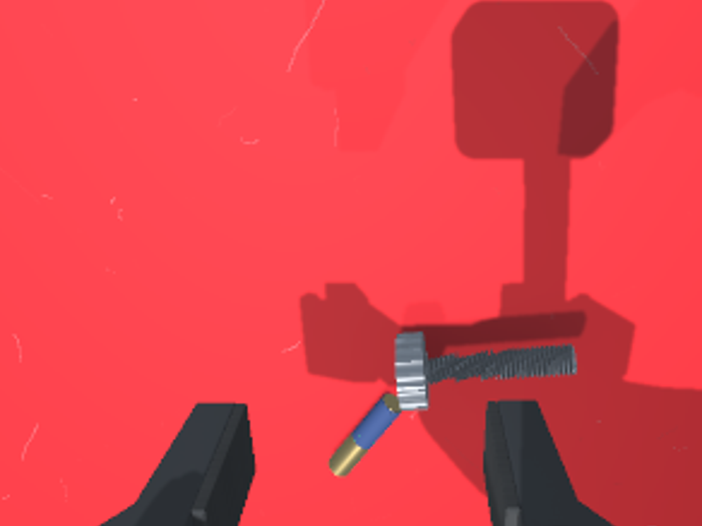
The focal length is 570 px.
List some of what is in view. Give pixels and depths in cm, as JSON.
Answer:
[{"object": "bolt", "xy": [470, 366], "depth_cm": 21.1}, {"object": "battery", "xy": [364, 435], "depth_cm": 24.4}]

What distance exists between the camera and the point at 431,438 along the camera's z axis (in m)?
0.253

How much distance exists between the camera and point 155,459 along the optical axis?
0.277 metres

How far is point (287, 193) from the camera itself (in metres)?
0.208

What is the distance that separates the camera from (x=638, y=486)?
0.253m

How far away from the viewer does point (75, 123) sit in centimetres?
20.6

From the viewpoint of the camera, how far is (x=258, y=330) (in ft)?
0.778

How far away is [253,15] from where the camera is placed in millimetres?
181
